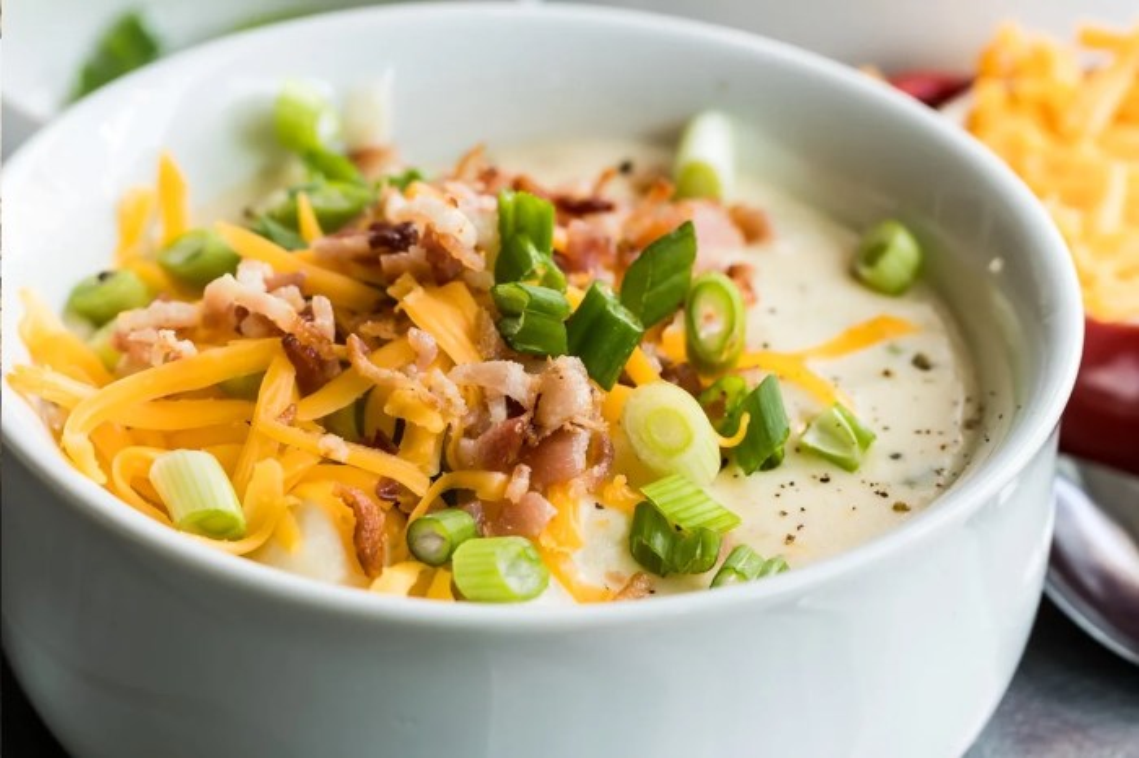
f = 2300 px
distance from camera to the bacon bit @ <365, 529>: 10 inches
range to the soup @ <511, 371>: 11 inches
